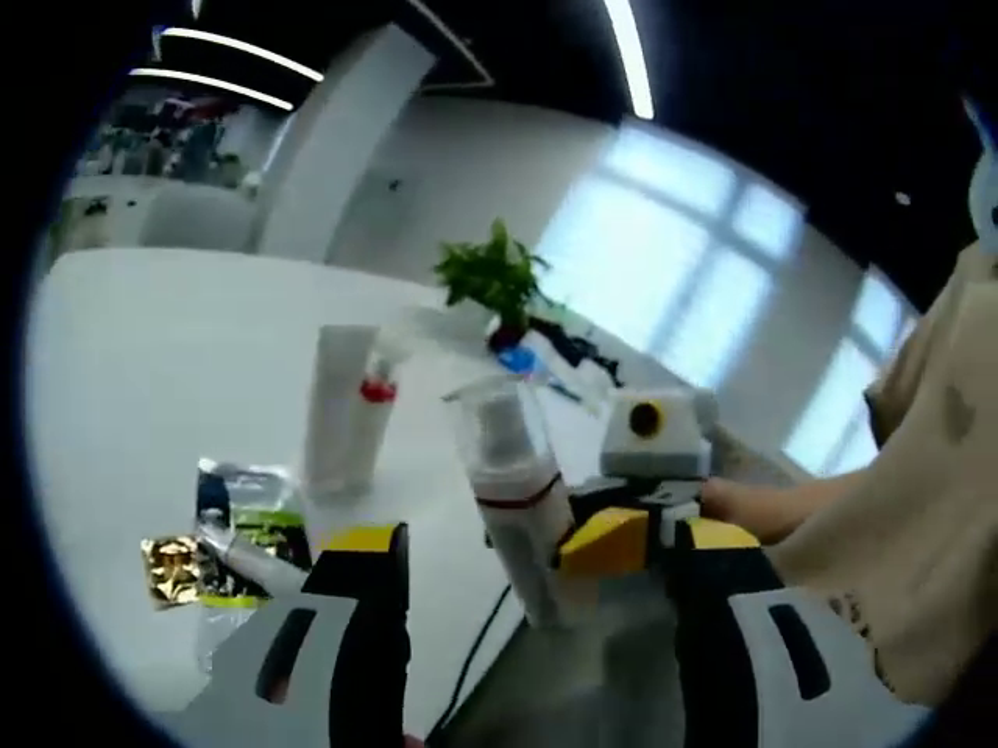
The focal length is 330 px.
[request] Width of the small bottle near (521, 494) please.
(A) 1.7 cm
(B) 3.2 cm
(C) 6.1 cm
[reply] (B)
